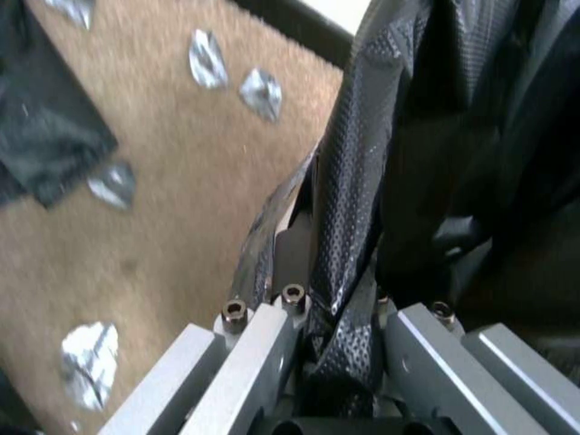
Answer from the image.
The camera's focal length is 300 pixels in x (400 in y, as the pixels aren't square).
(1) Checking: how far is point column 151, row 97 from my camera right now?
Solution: It's roughly 36.1 cm from the lens.
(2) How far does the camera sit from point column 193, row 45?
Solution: It's roughly 38.7 cm from the lens.
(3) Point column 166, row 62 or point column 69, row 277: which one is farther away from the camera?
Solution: Point column 166, row 62 is more distant.
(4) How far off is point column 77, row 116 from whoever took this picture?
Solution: The camera is 30.8 cm from point column 77, row 116.
